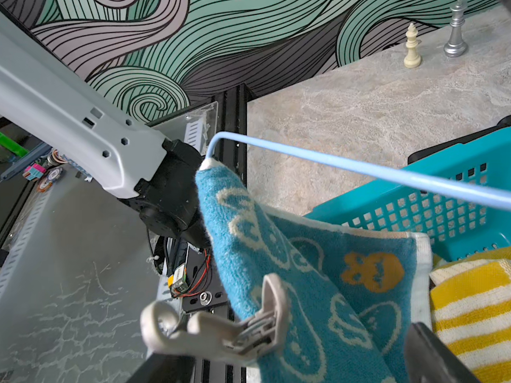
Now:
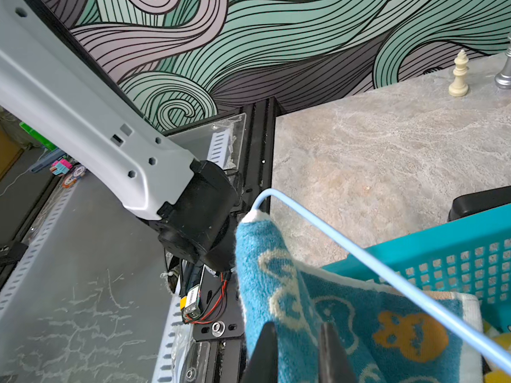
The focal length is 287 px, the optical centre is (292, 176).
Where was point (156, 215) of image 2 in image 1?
[134, 192]
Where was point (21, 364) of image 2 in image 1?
[15, 360]
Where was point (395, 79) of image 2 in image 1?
[357, 57]
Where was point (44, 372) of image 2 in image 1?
[40, 363]
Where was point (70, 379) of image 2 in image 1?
[66, 365]
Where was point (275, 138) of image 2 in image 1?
[247, 121]
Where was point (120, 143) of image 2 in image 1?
[92, 125]
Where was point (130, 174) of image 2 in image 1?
[105, 154]
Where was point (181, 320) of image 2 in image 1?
[170, 295]
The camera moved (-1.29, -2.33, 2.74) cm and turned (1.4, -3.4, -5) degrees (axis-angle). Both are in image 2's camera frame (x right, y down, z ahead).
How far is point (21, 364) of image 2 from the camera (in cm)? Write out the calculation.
Match in image 1: (15, 360)
Lens distortion: small, but non-square pixels can throw off triangulation
Estimated depth ~ 39.9 cm
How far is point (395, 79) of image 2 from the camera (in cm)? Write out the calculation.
Match in image 1: (357, 57)
Lens distortion: small, but non-square pixels can throw off triangulation
Estimated depth ~ 55.2 cm
